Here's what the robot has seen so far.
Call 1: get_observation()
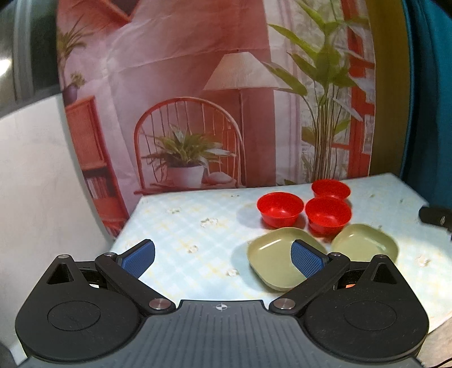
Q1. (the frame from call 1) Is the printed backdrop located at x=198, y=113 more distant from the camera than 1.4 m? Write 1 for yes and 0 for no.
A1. 0

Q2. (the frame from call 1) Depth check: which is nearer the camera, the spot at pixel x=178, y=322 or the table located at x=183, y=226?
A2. the spot at pixel x=178, y=322

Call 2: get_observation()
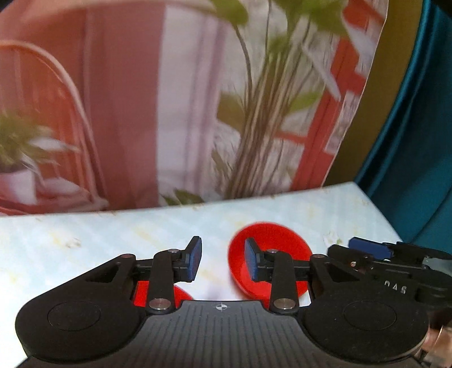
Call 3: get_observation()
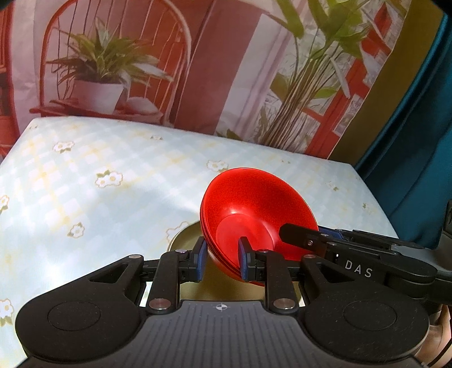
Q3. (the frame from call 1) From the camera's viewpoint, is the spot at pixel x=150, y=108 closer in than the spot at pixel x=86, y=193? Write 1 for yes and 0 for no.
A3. 1

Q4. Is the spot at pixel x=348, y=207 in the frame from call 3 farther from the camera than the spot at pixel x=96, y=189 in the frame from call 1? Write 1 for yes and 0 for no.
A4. 0

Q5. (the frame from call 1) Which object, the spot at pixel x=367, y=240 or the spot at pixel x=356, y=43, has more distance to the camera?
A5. the spot at pixel x=356, y=43

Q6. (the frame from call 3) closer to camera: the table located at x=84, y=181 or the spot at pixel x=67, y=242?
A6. the spot at pixel x=67, y=242

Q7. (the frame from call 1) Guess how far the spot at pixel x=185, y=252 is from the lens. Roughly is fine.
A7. 0.48 m

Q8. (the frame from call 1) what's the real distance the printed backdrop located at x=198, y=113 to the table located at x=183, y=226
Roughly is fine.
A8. 0.38 m

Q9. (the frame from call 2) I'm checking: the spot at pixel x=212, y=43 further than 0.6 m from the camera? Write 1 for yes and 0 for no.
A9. 0

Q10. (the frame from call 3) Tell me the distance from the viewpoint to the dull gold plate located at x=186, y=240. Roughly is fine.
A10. 0.25 m

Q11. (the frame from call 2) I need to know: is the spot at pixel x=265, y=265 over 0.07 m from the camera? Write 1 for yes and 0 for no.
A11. 1

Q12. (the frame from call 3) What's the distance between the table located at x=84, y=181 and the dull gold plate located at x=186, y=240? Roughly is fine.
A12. 0.19 m

